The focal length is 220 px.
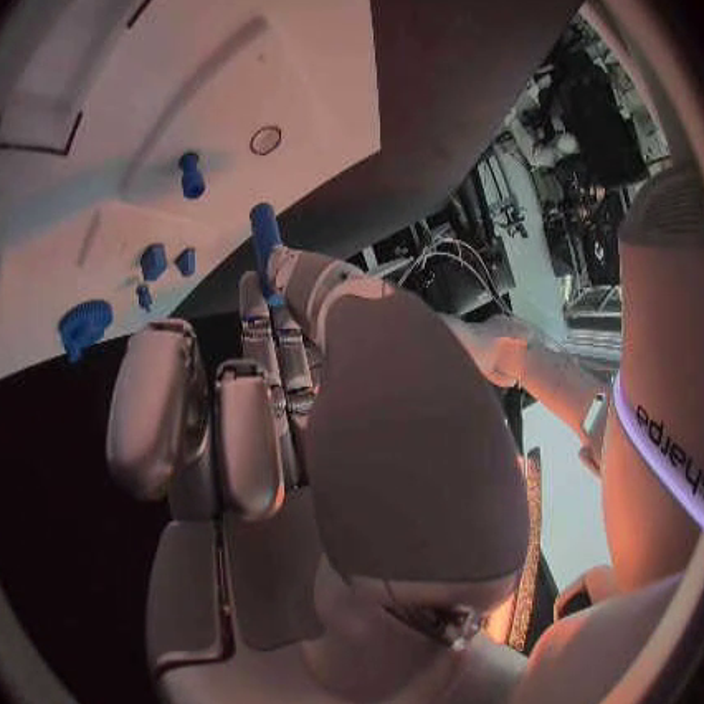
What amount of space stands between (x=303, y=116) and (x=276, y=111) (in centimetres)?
2.2

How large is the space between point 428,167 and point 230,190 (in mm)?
284

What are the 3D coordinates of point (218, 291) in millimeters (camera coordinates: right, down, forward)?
(-224, -83, 330)

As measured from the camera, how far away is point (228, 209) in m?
0.16

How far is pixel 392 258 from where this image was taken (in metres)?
1.55

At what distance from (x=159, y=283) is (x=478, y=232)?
0.65 meters

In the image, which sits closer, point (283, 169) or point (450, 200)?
point (283, 169)

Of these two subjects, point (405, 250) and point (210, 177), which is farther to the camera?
point (405, 250)

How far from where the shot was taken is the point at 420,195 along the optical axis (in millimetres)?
390

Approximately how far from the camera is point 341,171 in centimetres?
20.5

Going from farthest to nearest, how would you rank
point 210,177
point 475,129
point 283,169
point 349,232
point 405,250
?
point 405,250 → point 349,232 → point 475,129 → point 283,169 → point 210,177

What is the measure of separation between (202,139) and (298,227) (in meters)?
0.20

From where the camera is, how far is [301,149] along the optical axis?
0.476 feet

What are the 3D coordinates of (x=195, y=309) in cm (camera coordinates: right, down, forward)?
(-27.9, -6.1, 33.6)

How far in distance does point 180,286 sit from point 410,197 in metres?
0.40

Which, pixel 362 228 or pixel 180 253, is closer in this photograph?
pixel 180 253

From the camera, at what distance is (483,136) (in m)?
0.23

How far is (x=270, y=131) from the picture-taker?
11.0 centimetres

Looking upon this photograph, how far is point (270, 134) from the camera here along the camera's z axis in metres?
0.11

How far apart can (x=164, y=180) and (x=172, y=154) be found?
0.060ft

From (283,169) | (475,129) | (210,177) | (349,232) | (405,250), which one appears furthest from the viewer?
(405,250)

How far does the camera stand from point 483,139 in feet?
0.80

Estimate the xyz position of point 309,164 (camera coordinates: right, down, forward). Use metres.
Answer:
(-0.036, -0.134, 0.169)
